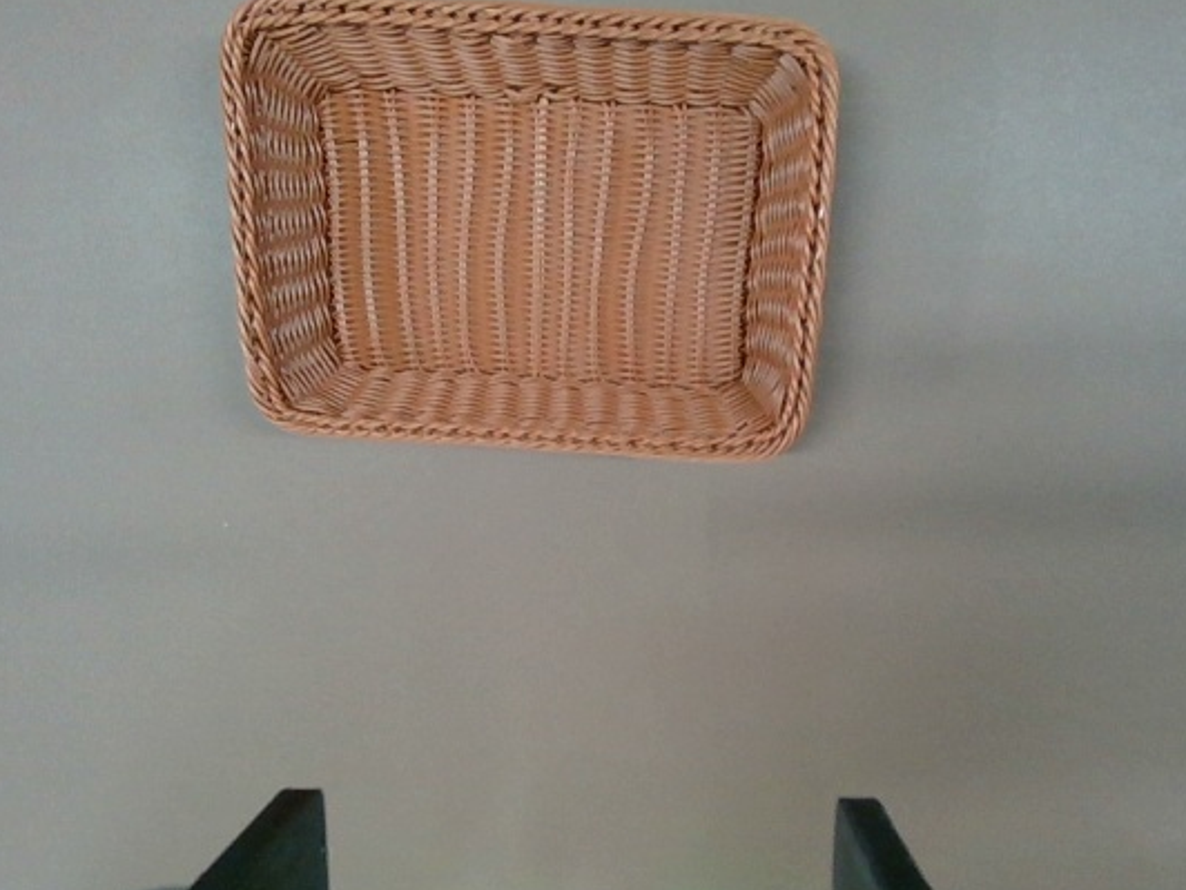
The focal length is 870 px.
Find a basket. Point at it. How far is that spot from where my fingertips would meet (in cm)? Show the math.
Where the fingertips would meet: pixel (581, 845), depth ≈ 16.4 cm
Basket: pixel (529, 52), depth ≈ 49.0 cm
Ahead = object depth - fingertip depth = 49.0 - 16.4 = 32.6 cm
Right of the fingertips ≈ -5.0 cm
Down from the fingertips ≈ -32.8 cm
Distance = √(ahead² + right² + down²) = √(32.6² + (-5.0)² + (-32.8)²) = 46.5 cm
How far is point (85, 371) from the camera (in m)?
0.587
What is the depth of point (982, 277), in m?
0.556
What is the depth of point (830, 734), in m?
0.653
